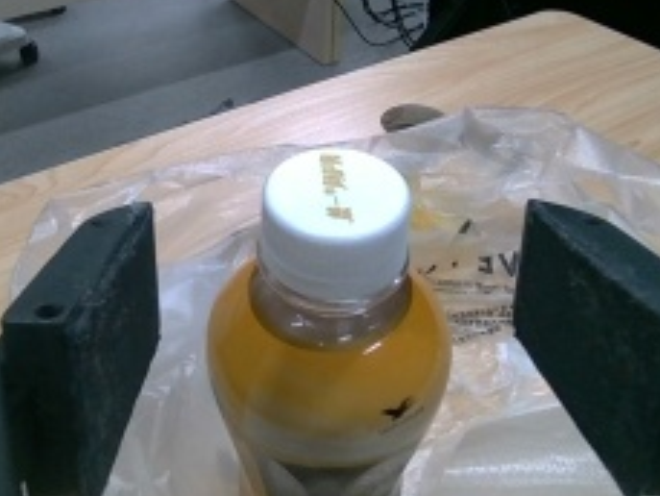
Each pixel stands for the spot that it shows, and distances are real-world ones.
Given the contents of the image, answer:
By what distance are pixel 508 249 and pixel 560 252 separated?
0.726 ft

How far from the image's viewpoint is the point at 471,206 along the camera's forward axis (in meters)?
0.286

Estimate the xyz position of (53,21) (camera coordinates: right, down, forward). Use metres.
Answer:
(-0.871, -0.712, 1.862)

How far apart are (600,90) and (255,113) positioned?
264 millimetres

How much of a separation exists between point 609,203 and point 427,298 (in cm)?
17.3

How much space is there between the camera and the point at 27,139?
4.647 feet

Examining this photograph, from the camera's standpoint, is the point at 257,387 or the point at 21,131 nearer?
the point at 257,387

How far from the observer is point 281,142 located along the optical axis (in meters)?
0.427

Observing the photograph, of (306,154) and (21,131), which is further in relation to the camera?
(21,131)

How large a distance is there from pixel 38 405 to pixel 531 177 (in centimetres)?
25.5

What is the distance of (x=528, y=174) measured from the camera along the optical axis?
0.943ft

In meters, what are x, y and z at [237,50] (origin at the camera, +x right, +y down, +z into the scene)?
(-0.267, -0.570, 1.763)

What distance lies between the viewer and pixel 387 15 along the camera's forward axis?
5.762 feet

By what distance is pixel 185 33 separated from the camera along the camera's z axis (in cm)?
183.3

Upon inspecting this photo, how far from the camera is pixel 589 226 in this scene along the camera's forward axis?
0.313 ft

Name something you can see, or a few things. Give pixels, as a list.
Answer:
- clear plastic bag [638,206]

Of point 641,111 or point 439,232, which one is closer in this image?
point 439,232

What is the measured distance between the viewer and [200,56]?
1728 millimetres
